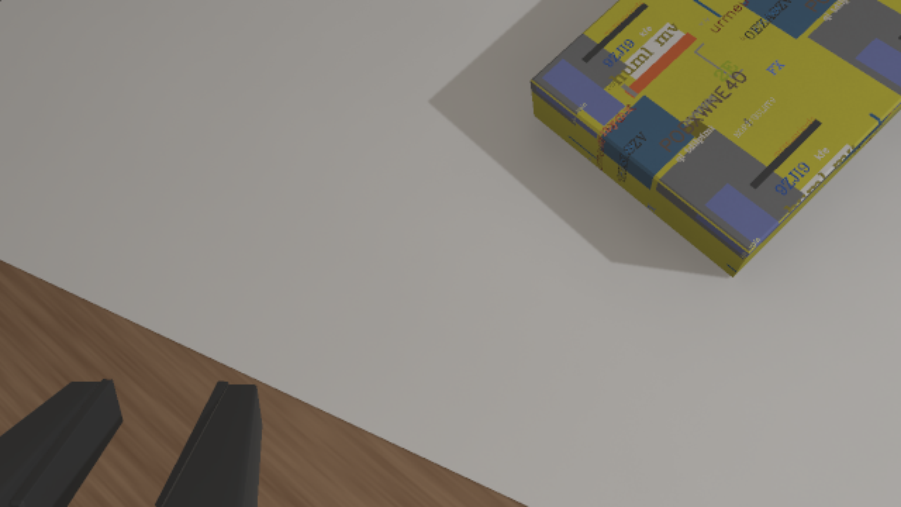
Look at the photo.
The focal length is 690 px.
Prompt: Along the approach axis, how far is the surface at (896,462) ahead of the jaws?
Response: The surface at (896,462) lies ahead of the gripper tips, along the gripper axis, by 48 mm.

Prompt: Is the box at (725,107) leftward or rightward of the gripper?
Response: In this image, the box at (725,107) sits on the gripper's right.

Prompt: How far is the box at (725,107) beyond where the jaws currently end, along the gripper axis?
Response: Along the tool axis, the box at (725,107) sits beyond the tool tip by 109 mm.

